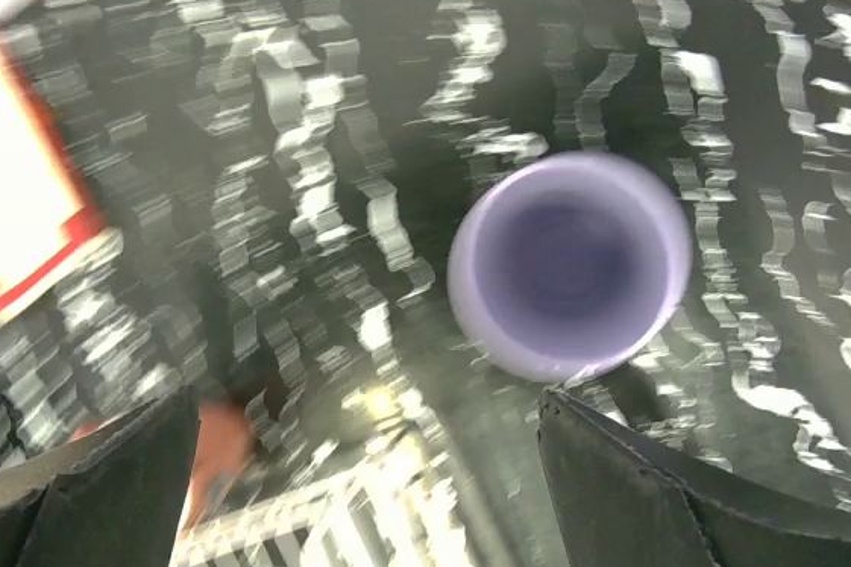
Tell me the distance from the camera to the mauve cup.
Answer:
About 267 millimeters.
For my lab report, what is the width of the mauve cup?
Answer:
About 98 millimeters, judging by the image.
